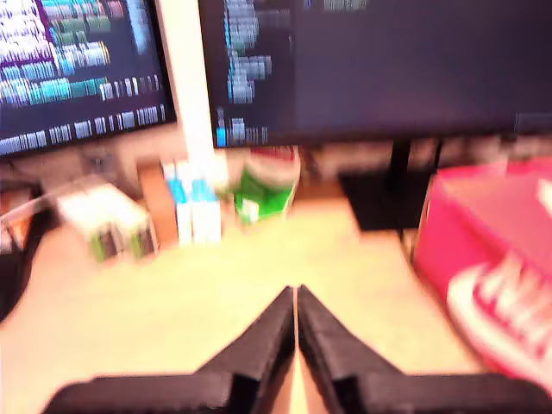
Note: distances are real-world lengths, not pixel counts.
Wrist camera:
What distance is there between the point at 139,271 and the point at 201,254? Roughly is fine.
8 centimetres.
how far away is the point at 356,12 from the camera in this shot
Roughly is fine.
41 centimetres.
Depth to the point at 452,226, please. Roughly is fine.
38 centimetres.
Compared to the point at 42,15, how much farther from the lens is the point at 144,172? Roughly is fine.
18 centimetres.
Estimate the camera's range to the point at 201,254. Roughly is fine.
50 centimetres.
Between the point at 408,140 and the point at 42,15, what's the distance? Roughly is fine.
42 centimetres.
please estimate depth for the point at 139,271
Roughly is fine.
47 centimetres.
